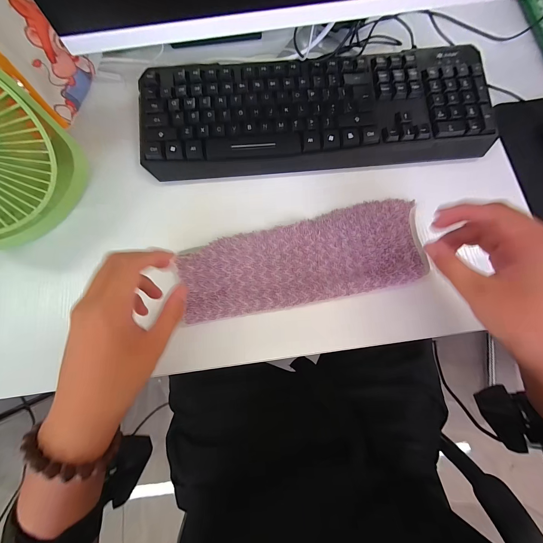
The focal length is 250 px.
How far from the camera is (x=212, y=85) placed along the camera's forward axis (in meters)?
0.314

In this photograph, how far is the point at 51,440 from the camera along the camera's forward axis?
183 mm

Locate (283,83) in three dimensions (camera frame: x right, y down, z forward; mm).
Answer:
(15, -234, 314)

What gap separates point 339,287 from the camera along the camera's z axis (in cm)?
27.3

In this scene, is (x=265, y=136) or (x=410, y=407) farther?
(x=410, y=407)

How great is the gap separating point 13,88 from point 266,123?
0.234 metres

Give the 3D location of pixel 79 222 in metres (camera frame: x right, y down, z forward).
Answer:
(-0.229, -0.059, 0.302)

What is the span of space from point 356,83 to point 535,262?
0.912 feet

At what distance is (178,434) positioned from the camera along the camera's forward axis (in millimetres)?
410

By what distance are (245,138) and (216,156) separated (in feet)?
0.137

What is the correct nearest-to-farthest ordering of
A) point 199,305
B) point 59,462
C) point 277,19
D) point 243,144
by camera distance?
point 59,462
point 199,305
point 243,144
point 277,19

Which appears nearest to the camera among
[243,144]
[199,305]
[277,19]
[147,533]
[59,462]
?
[59,462]

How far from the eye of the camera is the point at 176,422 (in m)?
0.422

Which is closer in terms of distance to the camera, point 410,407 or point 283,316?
point 283,316

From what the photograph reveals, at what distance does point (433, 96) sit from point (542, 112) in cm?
14.5

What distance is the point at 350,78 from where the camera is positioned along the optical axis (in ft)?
1.041

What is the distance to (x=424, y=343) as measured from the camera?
0.417 meters

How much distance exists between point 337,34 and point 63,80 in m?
0.361

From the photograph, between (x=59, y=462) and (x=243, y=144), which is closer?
(x=59, y=462)

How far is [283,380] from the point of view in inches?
16.72

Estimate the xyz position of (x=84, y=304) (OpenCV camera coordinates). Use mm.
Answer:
(-138, 24, 187)

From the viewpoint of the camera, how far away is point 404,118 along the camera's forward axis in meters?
0.307

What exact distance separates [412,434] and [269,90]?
51.5 cm
